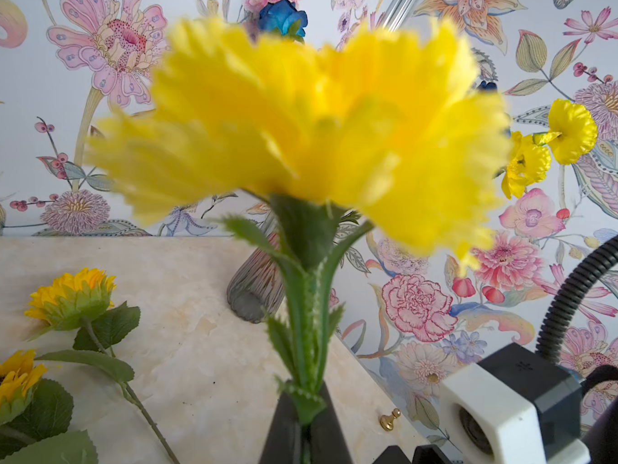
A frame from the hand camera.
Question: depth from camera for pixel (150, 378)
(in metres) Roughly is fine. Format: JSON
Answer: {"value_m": 0.38}

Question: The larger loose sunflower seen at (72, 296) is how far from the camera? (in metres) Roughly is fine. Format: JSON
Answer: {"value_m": 0.34}

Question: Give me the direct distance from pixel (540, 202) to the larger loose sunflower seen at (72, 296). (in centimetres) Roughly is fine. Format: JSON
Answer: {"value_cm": 74}

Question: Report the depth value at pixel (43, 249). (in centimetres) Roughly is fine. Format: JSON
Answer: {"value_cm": 43}

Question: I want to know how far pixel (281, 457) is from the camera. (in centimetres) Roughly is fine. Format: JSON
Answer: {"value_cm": 7}

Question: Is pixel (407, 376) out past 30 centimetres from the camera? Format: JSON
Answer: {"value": true}

